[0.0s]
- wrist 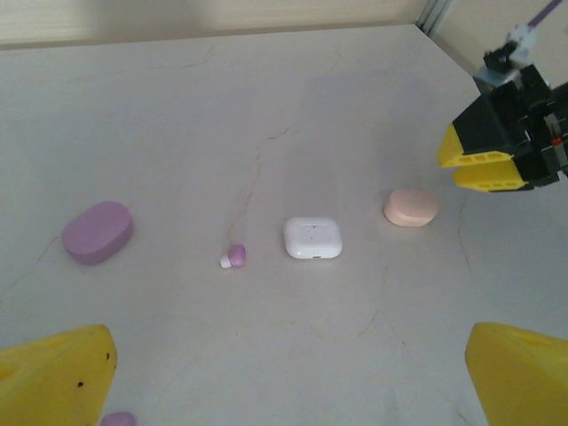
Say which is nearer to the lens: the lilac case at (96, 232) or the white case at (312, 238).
The lilac case

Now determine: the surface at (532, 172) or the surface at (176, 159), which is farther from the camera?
The surface at (176, 159)

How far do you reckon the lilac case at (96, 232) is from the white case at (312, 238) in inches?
7.7 inches

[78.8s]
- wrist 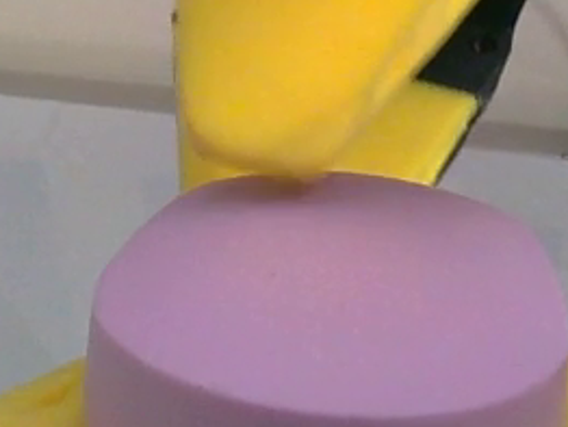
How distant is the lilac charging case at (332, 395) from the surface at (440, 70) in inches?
4.2 inches

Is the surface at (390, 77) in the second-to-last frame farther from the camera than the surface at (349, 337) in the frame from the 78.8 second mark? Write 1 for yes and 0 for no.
1

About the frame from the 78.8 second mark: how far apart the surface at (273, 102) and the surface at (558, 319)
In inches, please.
1.3 inches

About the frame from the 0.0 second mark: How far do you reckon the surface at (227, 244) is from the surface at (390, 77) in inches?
16.8 inches

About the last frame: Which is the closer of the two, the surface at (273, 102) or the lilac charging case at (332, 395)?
The lilac charging case at (332, 395)

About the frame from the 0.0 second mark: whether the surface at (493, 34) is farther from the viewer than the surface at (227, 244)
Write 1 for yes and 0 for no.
1

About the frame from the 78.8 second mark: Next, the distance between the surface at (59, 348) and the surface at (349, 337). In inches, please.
18.4 inches

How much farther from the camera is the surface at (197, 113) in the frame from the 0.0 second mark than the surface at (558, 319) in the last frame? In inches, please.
14.7 inches

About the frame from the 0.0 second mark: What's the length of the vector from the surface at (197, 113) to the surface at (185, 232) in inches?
6.9 inches

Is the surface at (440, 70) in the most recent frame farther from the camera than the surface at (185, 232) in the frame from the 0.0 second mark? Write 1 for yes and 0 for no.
0

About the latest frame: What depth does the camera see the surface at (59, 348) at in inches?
19.9 inches

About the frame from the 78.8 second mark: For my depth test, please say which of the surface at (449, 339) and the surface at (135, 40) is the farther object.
The surface at (135, 40)

